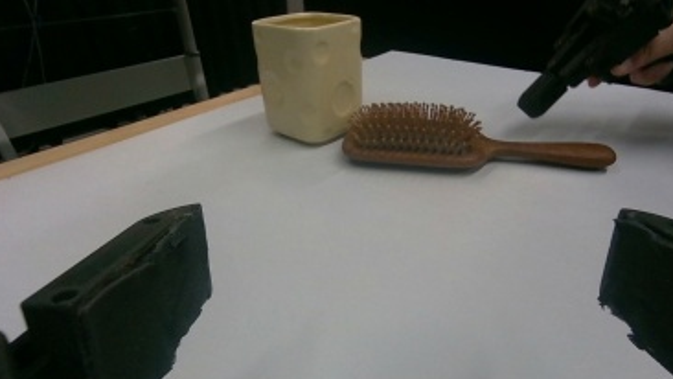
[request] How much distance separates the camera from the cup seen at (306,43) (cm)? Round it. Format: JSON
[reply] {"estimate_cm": 34}
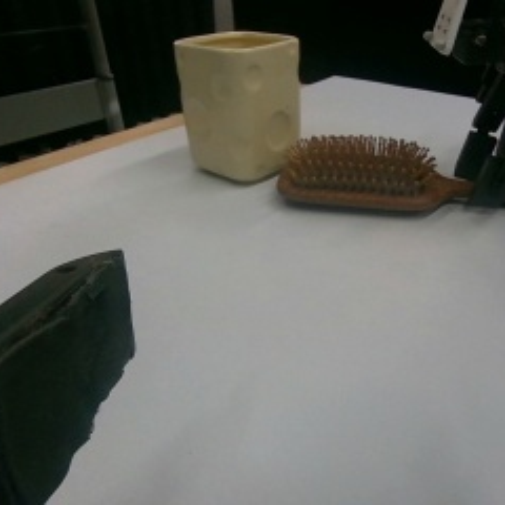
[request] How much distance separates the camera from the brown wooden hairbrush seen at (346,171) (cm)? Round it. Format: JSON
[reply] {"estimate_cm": 34}
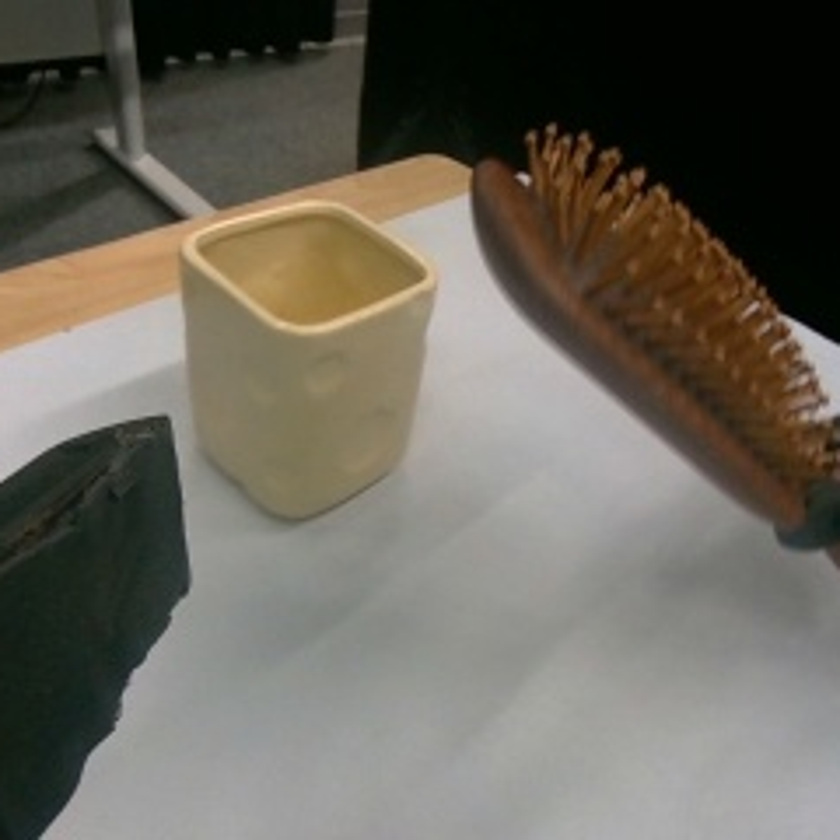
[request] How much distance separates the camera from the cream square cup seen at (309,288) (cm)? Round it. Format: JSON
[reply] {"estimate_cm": 35}
